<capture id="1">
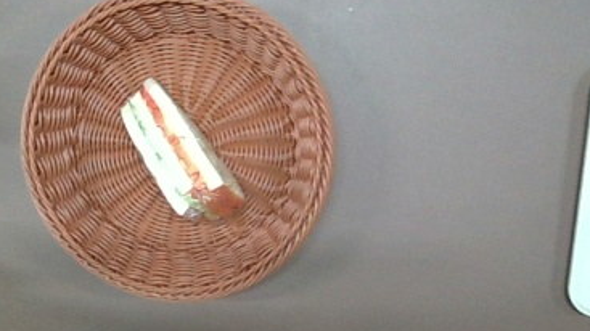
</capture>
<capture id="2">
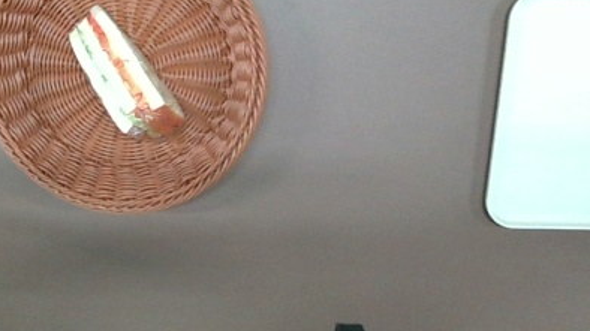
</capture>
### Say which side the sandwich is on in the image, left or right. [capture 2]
Left

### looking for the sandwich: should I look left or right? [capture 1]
Left

